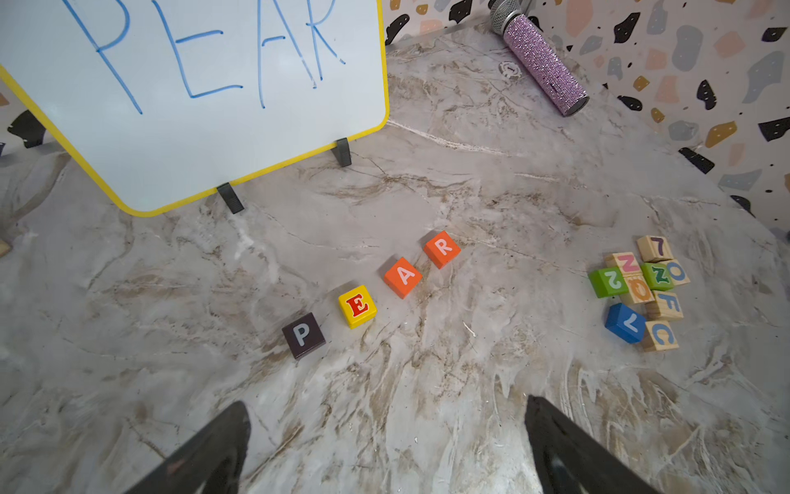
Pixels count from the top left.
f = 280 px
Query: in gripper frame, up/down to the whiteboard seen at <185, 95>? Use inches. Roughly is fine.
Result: up by 4 inches
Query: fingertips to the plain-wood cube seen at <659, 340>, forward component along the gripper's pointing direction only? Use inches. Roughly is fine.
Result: 7 inches
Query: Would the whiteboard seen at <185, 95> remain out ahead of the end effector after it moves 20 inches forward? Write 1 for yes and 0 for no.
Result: 0
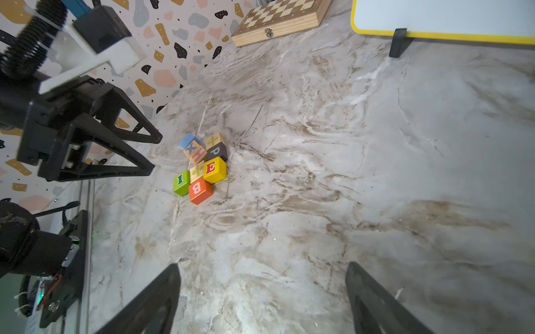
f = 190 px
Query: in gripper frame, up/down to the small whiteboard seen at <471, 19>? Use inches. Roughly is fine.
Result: up by 5 inches
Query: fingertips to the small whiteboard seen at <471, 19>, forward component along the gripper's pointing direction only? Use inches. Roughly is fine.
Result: 7 inches
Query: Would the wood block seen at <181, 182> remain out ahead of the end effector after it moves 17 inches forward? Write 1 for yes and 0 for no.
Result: 0
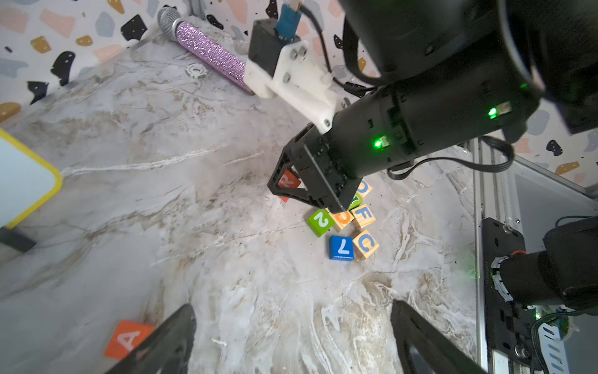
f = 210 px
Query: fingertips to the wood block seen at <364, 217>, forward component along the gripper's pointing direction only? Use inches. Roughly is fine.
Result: 8 inches
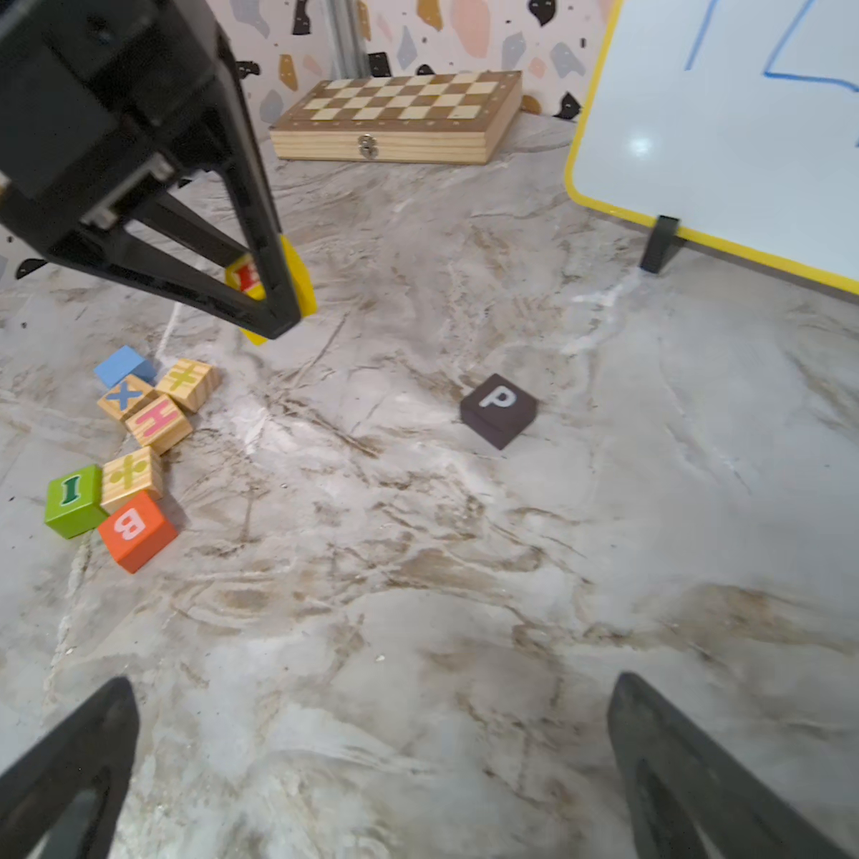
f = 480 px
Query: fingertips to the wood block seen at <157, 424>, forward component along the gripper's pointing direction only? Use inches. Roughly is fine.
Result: 8 inches
